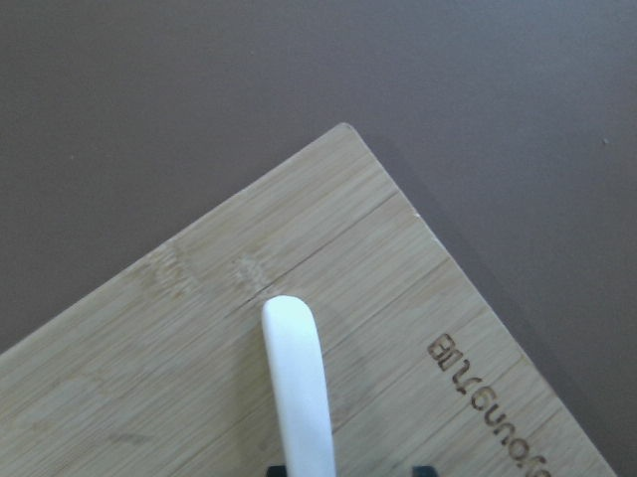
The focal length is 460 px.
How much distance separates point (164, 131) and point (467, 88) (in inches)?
5.01

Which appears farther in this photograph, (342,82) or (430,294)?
(342,82)

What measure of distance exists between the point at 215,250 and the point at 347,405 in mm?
70

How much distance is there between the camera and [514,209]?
7.61 inches

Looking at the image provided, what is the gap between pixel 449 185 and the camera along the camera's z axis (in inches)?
7.54

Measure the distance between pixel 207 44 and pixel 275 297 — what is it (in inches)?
4.25

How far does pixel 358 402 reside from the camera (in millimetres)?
159

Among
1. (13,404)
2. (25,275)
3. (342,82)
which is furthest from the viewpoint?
(342,82)

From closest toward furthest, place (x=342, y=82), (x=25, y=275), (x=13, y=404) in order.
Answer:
(x=13, y=404)
(x=25, y=275)
(x=342, y=82)

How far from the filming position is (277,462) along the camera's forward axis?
0.153 meters

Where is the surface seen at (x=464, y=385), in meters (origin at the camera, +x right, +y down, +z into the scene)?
(0.051, 0.051, 0.164)

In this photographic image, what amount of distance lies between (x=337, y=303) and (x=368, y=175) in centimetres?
4.9

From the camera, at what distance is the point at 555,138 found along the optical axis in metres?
0.201

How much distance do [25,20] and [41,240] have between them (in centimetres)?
8.9

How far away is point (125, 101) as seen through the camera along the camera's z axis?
18.1cm

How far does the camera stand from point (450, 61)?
0.200 meters

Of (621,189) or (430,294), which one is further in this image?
(621,189)

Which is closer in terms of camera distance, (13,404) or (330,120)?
(13,404)

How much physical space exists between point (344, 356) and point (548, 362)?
8.7 centimetres

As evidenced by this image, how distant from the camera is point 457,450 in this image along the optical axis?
0.526 feet

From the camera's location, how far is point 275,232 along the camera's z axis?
0.541 feet

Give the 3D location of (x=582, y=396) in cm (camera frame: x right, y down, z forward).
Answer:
(10.6, 6.2, 18.5)

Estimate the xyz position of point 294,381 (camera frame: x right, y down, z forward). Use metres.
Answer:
(-0.008, 0.045, 0.148)
